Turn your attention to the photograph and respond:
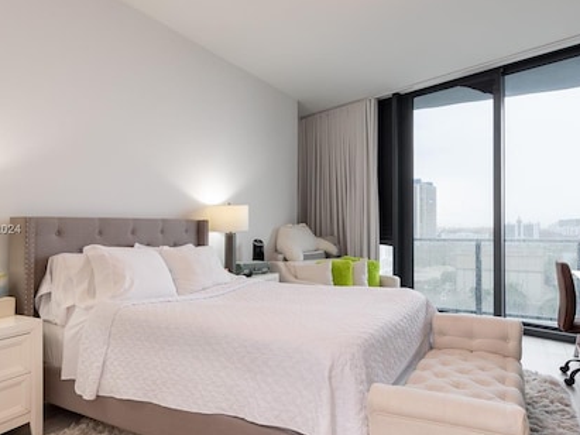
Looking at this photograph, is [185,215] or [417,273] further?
[417,273]

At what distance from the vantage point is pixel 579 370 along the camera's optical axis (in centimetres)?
300

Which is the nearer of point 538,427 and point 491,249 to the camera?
point 538,427

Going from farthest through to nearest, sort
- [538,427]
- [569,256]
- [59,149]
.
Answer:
[569,256], [59,149], [538,427]

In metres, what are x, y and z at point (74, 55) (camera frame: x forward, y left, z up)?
(2.97, 1.51, 1.12)

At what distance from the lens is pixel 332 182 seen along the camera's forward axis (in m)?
5.84

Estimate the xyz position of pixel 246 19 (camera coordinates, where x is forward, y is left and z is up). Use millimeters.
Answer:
(3534, 363, 1644)

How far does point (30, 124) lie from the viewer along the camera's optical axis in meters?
2.69

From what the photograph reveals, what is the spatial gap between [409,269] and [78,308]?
13.0 ft

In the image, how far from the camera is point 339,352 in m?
1.58

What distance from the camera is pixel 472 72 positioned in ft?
15.1

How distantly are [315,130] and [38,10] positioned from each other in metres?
3.89

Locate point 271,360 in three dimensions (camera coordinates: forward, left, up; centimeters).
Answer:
(168, 7, -58)

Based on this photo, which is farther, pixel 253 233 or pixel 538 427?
pixel 253 233

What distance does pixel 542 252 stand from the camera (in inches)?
170

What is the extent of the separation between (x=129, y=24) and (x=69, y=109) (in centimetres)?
93

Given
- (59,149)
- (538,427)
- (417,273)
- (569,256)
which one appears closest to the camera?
(538,427)

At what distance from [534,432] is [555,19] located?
3.16 metres

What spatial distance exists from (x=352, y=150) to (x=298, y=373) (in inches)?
172

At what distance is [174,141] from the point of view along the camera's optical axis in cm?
377

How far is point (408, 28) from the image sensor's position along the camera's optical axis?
3.65 metres

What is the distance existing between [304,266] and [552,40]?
3116mm

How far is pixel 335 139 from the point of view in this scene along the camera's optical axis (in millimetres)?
5862
